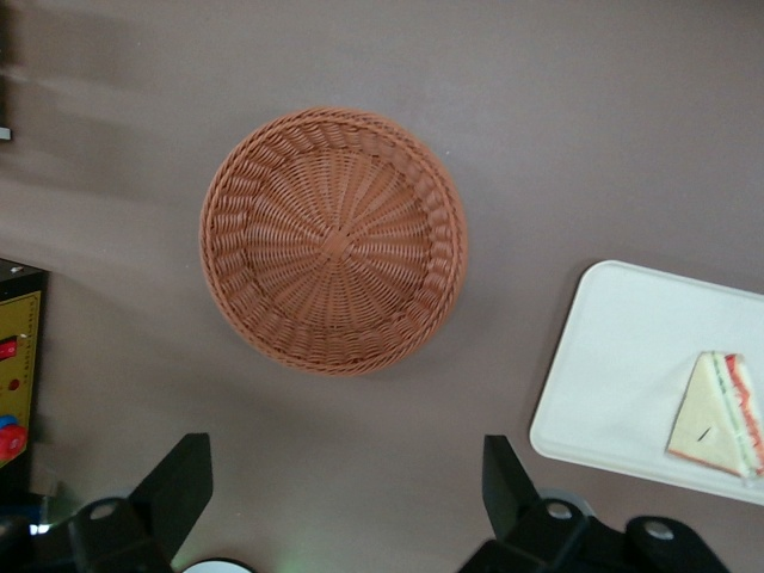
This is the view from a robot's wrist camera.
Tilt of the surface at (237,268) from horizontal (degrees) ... 53
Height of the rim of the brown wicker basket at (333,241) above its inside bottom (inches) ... 2
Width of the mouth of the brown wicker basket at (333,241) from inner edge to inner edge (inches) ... 11
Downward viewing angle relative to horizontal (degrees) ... 78
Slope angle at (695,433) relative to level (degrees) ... 0
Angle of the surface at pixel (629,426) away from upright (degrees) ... 90
